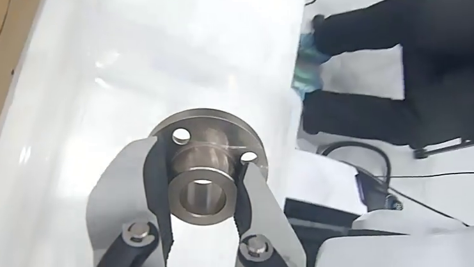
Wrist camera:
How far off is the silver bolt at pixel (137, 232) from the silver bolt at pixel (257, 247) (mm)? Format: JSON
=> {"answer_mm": 34}
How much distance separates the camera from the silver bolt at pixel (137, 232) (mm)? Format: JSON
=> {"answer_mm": 83}
